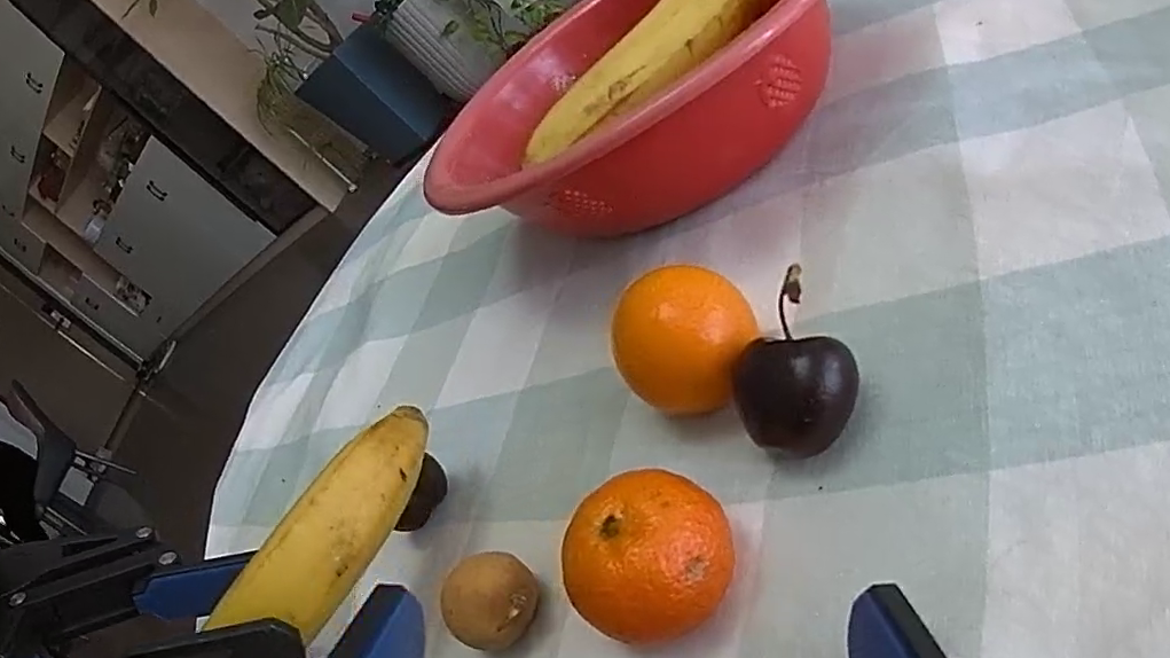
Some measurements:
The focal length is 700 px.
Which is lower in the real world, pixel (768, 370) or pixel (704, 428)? The one that's lower is pixel (704, 428).
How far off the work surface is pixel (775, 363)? Pixel (775, 363) is 2.0 cm above the work surface.
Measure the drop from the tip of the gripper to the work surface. To bring its tips level with the work surface, the hand must descend 3.0 cm.
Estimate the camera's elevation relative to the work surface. The lens's height over the work surface is 13.0 cm.
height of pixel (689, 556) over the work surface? Measured up from the work surface, pixel (689, 556) is at 2.0 cm.
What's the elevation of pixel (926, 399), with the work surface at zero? Relative to the work surface, the height of pixel (926, 399) is 0.0 cm.
